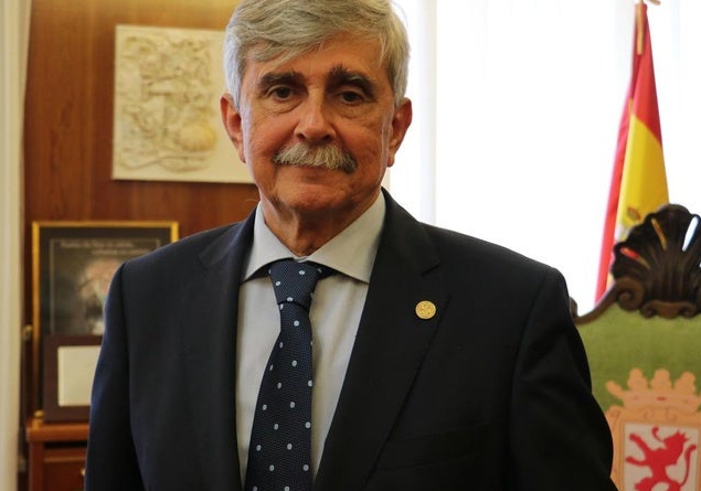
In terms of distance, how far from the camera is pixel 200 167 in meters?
3.78

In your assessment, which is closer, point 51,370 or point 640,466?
point 640,466

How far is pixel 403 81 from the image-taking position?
1.56 metres

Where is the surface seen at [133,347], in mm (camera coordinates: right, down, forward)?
(-319, 149, 1579)

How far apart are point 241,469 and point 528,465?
37 cm

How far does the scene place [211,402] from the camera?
145 centimetres

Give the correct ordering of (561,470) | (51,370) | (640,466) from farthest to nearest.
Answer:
(51,370) > (640,466) > (561,470)

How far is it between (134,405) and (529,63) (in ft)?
9.18

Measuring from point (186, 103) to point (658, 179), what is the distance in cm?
164

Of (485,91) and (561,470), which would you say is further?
(485,91)

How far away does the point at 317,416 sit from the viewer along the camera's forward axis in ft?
4.67

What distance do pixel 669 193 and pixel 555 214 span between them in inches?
19.1

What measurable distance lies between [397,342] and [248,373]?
218mm

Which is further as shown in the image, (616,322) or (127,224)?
(127,224)

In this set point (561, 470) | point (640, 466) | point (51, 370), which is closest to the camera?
point (561, 470)

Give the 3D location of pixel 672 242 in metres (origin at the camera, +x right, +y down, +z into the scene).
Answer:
(0.70, -0.01, 2.33)

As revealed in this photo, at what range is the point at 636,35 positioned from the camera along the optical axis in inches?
150

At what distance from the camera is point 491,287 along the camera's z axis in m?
1.48

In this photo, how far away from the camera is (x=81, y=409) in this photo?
340 centimetres

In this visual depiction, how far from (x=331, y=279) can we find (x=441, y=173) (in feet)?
8.01

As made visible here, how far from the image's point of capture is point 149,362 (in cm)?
155

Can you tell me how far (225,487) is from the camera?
1.39 meters

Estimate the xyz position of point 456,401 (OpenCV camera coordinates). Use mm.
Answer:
(137, 201, 1394)
